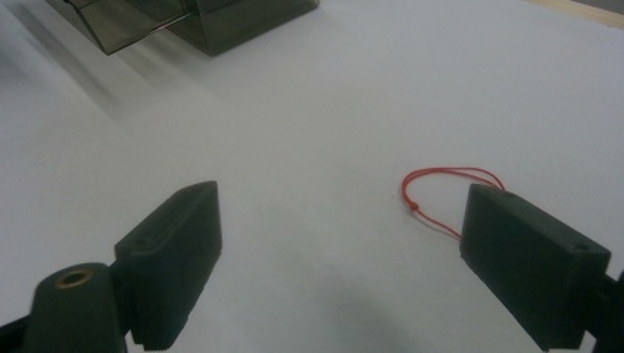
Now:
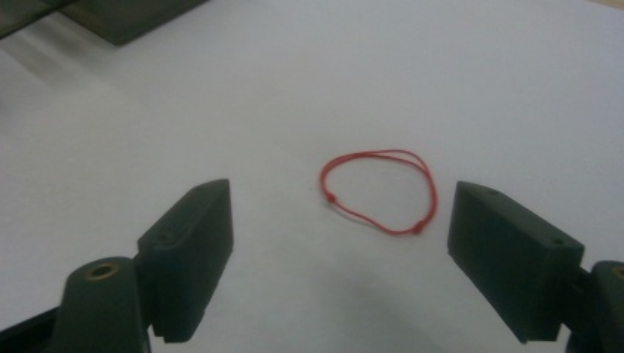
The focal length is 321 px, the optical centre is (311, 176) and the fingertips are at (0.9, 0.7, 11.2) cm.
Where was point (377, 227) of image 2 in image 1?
[456, 236]
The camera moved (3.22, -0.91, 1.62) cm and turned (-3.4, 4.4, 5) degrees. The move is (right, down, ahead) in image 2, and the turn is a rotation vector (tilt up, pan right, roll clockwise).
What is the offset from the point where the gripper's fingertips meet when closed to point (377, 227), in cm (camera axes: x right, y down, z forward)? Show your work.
Same point in image 1: (456, 236)
Lens distortion: small
Without the rotation = (456, 236) rotated by (3.4, -4.4, -5) degrees = (430, 204)
Disparity in x = 430 − 377 = 53 px
Pixels from centre = 430 − 311 = 119 px
Depth = (focal length × move right − pixels from centre × move ahead) / disparity = (321 × 3.22 − 119 × 1.62) / 53 = (1033.62 − 192.78) / 53 = 840.84 / 53 = 15.9 cm
Right of the camera = (x − centre x) × depth / focal length = (377 − 311) × 15.9 / 321 = 3.3 cm
Down from the camera = (y − centre y) × depth / focal length = (227 − 176) × 15.9 / 321 = 2.5 cm
From the fingertips = (right, down, depth) − fingertips = (3.3, 2.5, 15.9) − (0.9, 0.7, 11.2) = (2.4, 1.8, 4.7) cm
Between the fingers? no
